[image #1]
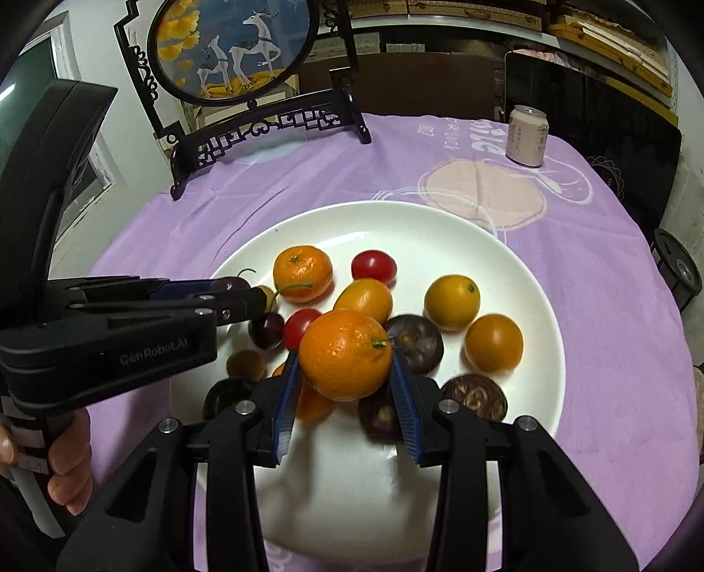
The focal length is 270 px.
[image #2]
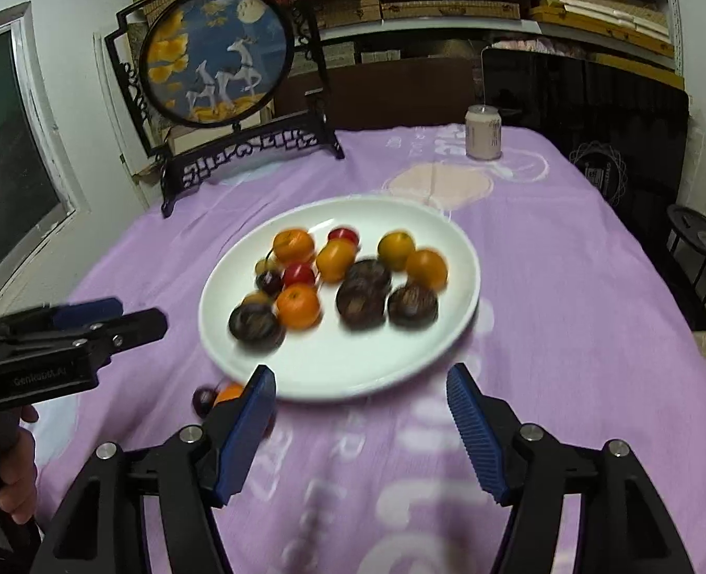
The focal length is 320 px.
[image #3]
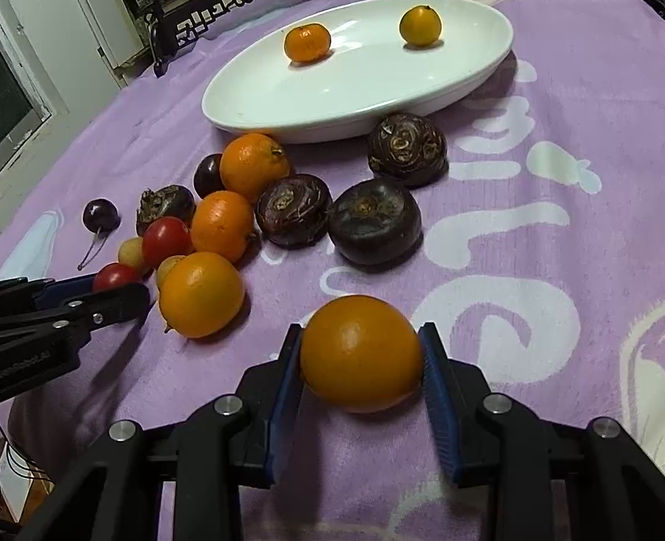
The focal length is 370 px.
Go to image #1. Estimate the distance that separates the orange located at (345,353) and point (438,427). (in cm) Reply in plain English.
I get 4.4 cm.
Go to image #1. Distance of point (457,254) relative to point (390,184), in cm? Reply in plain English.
Straight line: 15.5 cm.
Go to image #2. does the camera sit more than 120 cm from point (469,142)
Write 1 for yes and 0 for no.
0
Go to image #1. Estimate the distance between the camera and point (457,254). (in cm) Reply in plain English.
I'd estimate 20.0 cm.
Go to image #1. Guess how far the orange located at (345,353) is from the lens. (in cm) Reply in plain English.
Roughly 9.9 cm from the viewpoint.
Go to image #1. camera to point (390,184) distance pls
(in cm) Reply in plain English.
Roughly 31.3 cm.
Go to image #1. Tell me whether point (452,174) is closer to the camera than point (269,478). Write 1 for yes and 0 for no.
0
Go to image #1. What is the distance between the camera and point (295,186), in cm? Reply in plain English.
That's 33.8 cm.
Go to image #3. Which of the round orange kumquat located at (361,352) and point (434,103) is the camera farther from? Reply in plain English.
Point (434,103) is further.
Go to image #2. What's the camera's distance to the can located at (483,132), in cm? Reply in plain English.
That's 46.0 cm.
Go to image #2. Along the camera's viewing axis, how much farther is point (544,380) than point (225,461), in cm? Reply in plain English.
Roughly 12.9 cm.
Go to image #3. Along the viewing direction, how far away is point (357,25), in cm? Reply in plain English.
The camera is 32.7 cm from point (357,25).
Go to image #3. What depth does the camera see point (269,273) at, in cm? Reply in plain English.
It's 18.1 cm away.
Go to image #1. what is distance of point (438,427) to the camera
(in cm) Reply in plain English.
I'd say 7.0 cm.
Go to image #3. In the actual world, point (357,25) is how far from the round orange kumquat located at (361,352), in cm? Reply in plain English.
~35.8 cm
